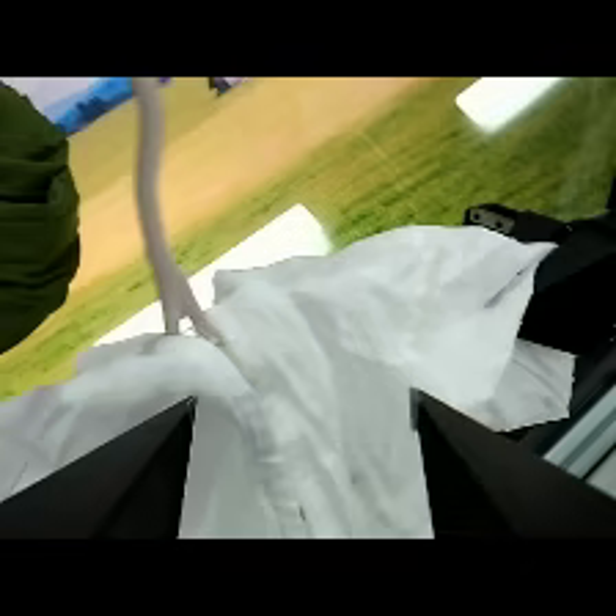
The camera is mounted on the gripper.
From where the picture was taken, the point at [301, 144] is about 0.721m away.
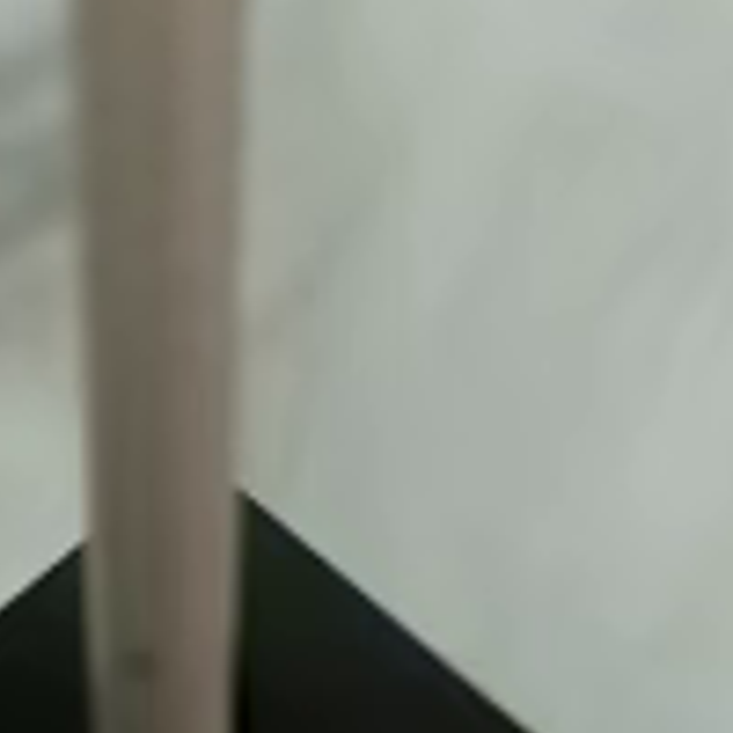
From where the picture was taken, the point at [502, 113] is about 0.334m away.
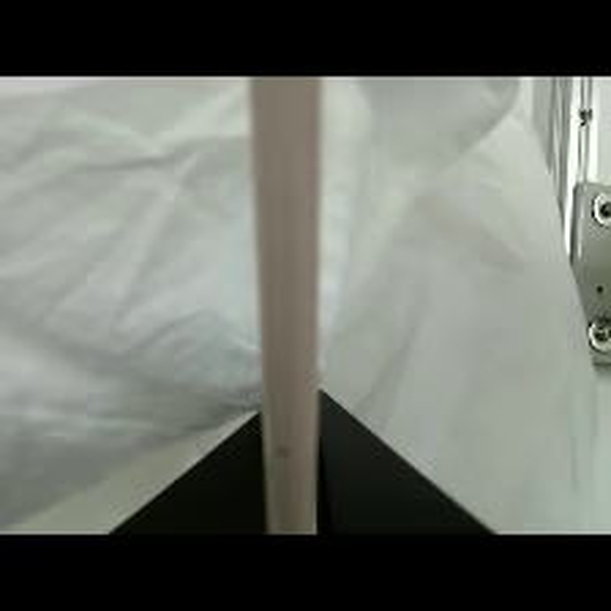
From where the picture was taken, the point at [437, 385] is about 0.325m away.
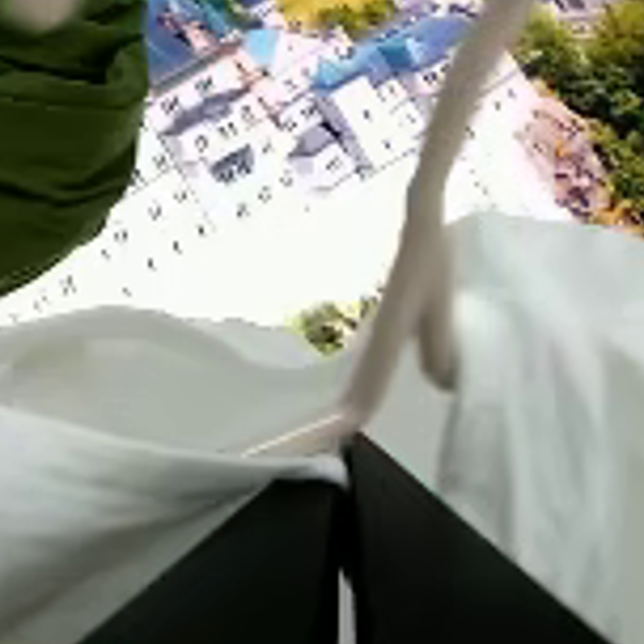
From where the picture was taken, the point at [548, 31] is about 0.695m away.
